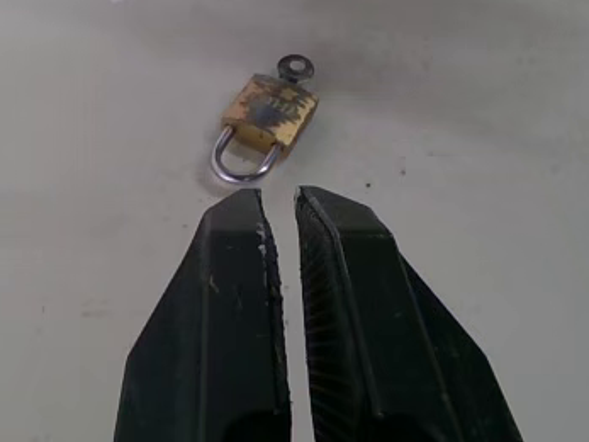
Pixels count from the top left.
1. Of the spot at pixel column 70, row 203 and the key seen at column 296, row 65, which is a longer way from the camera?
the key seen at column 296, row 65
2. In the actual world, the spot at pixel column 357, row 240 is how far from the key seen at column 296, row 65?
approx. 16.1 centimeters
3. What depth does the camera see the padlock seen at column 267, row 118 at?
approx. 20.5 centimeters
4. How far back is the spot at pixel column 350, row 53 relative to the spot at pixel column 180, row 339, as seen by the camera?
approx. 16.7 centimeters
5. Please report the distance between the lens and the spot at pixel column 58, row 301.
approx. 17.4 centimeters
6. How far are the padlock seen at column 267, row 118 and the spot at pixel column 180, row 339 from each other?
approx. 14.4 centimeters
